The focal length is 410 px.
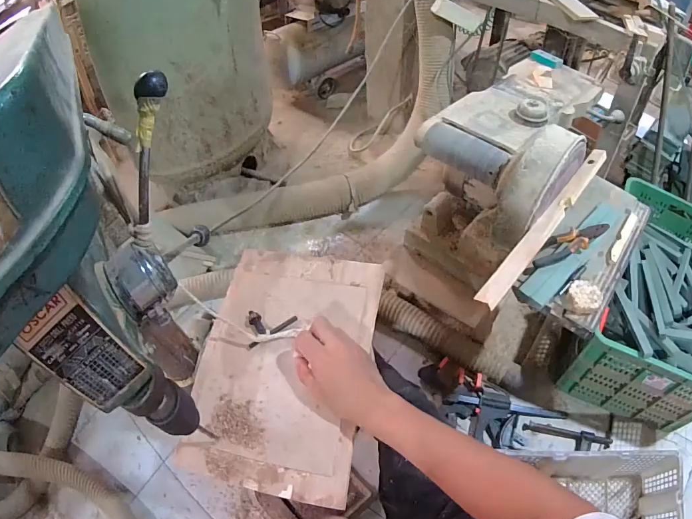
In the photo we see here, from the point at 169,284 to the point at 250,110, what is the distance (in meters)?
1.090

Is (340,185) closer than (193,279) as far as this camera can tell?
No

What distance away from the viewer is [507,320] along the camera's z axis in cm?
105.9

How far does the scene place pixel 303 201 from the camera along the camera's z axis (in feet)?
4.383

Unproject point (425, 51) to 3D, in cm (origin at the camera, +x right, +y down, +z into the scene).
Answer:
(21.7, -66.4, 117.5)

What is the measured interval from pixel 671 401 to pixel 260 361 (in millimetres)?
906

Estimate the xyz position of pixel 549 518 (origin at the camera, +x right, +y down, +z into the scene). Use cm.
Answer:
(17.8, 25.5, 30.4)

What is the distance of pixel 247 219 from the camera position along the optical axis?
1.369m

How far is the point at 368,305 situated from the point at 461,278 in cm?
33.6

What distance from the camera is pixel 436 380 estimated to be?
97.8 centimetres

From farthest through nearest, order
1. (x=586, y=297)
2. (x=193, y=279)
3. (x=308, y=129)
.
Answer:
(x=308, y=129) > (x=193, y=279) > (x=586, y=297)

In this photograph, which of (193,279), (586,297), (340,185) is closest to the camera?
(586,297)

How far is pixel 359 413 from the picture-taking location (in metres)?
0.465

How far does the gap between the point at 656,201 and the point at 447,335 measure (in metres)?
0.780

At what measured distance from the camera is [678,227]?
0.985 metres

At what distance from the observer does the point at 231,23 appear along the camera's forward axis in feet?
3.377

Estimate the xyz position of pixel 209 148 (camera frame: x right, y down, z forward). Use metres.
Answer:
(-0.460, -0.350, 1.258)

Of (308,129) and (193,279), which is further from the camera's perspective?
(308,129)

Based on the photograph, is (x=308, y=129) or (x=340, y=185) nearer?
(x=340, y=185)

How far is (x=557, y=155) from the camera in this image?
1.737 ft

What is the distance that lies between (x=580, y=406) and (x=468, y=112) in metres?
0.794

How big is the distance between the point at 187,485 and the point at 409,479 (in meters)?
0.695

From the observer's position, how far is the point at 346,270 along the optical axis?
0.643 metres
